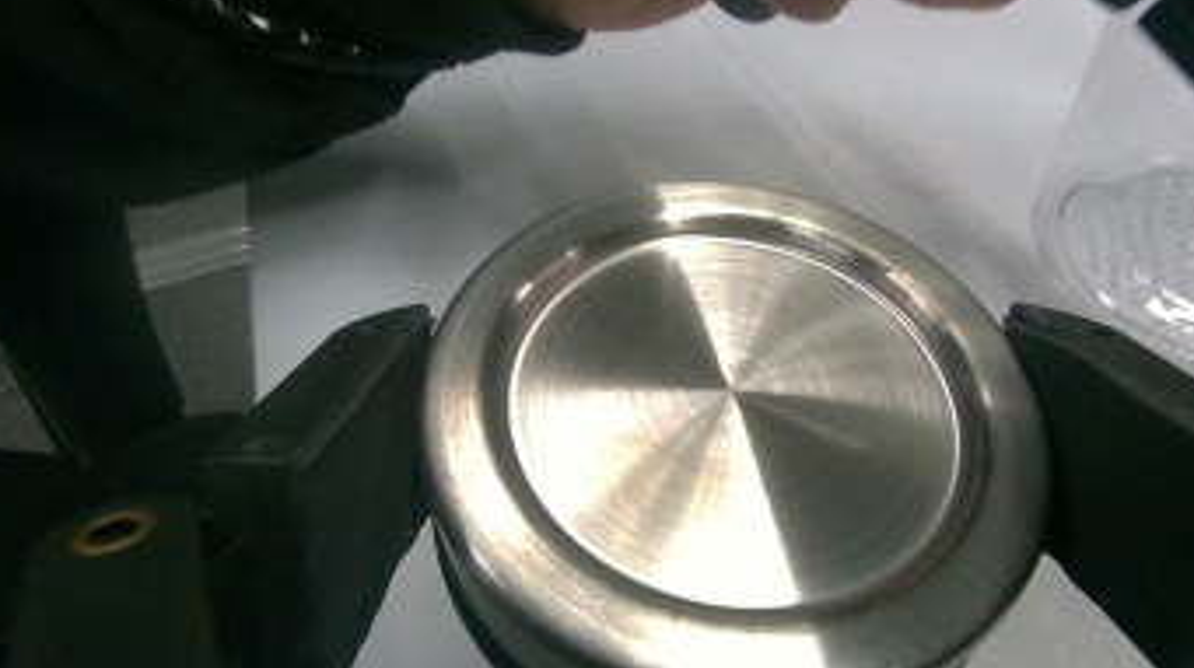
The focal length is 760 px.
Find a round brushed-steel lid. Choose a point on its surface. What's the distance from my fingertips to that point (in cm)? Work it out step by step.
Where the fingertips would meet: at (706, 351), depth ≈ 11.2 cm
Round brushed-steel lid: at (737, 449), depth ≈ 7.8 cm
Ahead = object depth - fingertip depth = 7.8 - 11.2 = -3.4 cm
Right of the fingertips ≈ 0.0 cm
Down from the fingertips ≈ 0.8 cm
Total distance = √(ahead² + right² + down²) = √((-3.4)² + 0.0² + 0.8²) = 3.5 cm
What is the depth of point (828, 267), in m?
0.093
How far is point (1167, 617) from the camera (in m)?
0.069
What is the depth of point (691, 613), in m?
0.067
